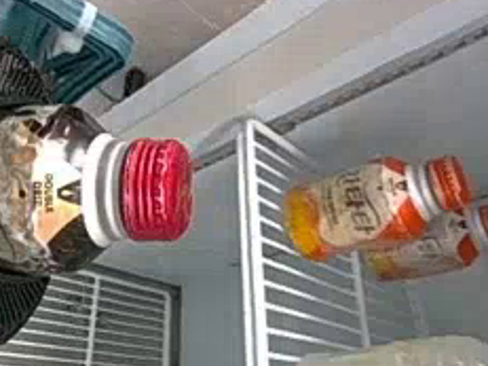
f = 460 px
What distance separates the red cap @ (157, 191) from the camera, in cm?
The red cap @ (157, 191) sits about 16.2 cm away.
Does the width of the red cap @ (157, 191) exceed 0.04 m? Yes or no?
no
